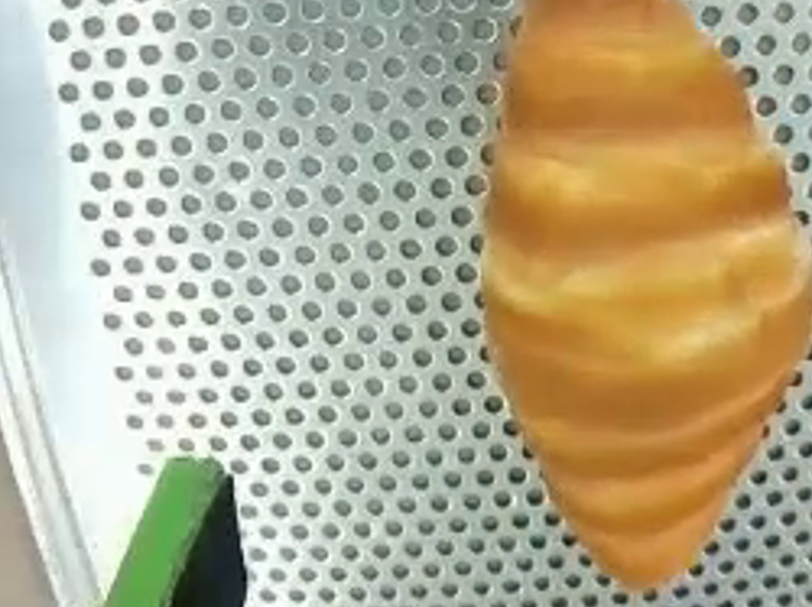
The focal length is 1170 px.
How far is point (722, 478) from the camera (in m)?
0.25
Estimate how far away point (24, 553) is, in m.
0.28
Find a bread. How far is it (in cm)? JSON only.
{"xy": [647, 254], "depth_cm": 21.8}
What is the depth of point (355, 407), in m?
0.28
